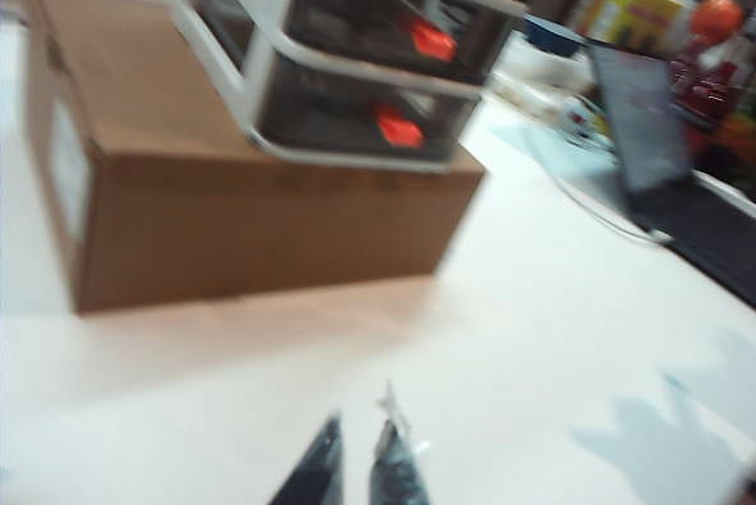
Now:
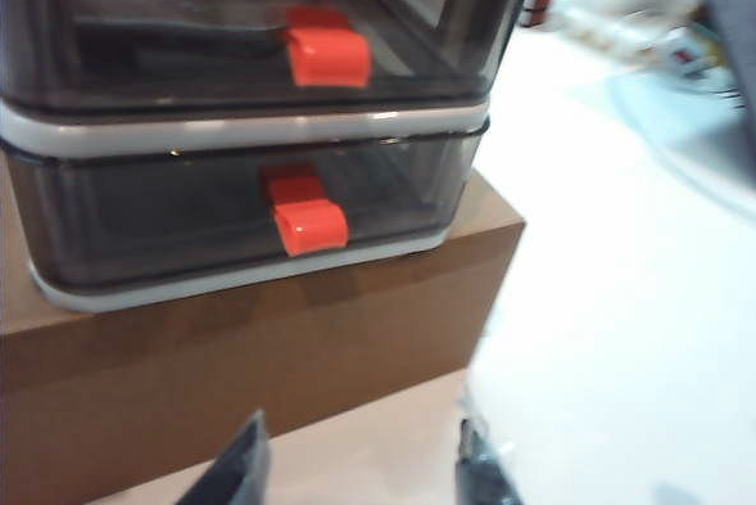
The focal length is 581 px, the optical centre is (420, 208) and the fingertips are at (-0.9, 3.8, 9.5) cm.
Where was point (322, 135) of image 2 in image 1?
[411, 84]
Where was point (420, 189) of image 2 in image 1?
[443, 131]
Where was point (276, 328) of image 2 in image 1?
[356, 201]
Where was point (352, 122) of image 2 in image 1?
[426, 81]
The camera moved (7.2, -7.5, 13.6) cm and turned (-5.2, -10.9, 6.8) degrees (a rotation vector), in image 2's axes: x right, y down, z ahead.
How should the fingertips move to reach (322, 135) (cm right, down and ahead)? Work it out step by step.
Match in image 1: (411, 84)
Lens distortion: small
Without the rotation = (411, 84) rotated by (5.2, 10.9, -6.8) degrees = (505, 21)
Parallax in x = 505 - 322 = 183 px
Pixels from centre = 505 - 420 = 85 px
Depth = (focal length × move right - pixels from centre × move ahead) / parallax = (581 × 7.2 - 85 × 13.6) / 183 = (4183.2 - 1156) / 183 = 3027.2 / 183 = 16.5 cm
Right of the camera = (x - centre x) × depth / focal length = (322 - 420) × 16.5 / 581 = -2.8 cm
Down from the camera = (y - centre y) × depth / focal length = (135 - 208) × 16.5 / 581 = -2.1 cm
Offset = (right, down, depth) - fingertips = (-2.8, -2.1, 16.5) - (-0.9, 3.8, 9.5) = (-1.9, -5.9, 7.0) cm
If I closed now, would that point be between the fingertips? no
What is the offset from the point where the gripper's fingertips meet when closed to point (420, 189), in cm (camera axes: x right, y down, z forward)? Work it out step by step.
Match in image 1: (443, 131)
Lens distortion: small
Without the rotation = (443, 131) rotated by (5.2, 10.9, -6.8) degrees = (544, 65)
Parallax in x = 544 - 420 = 124 px
Pixels from centre = 544 - 420 = 124 px
Depth = (focal length × move right - pixels from centre × move ahead) / parallax = (581 × 7.2 - 124 × 13.6) / 124 = (4183.2 - 1686.4) / 124 = 2496.8 / 124 = 20.1 cm
Right of the camera = (x - centre x) × depth / focal length = (420 - 420) × 20.1 / 581 = 0.0 cm
Down from the camera = (y - centre y) × depth / focal length = (189 - 208) × 20.1 / 581 = -0.7 cm
Offset = (right, down, depth) - fingertips = (0.0, -0.7, 20.1) - (-0.9, 3.8, 9.5) = (0.9, -4.5, 10.6) cm
If I closed now, would that point be between the fingertips? no
